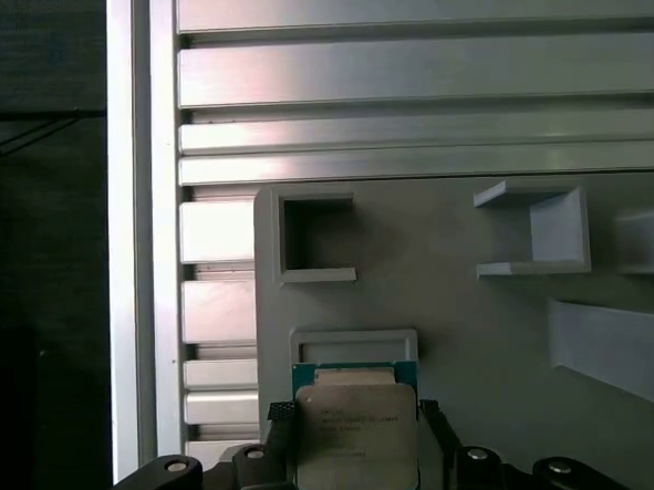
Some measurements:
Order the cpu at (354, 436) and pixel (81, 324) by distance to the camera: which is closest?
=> The cpu at (354, 436).
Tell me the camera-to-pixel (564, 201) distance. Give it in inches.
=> 7.2 inches.
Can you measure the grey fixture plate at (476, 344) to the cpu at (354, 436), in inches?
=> 3.4 inches.
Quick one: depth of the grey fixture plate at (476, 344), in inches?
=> 8.3 inches.
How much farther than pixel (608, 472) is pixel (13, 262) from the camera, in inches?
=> 33.9 inches.
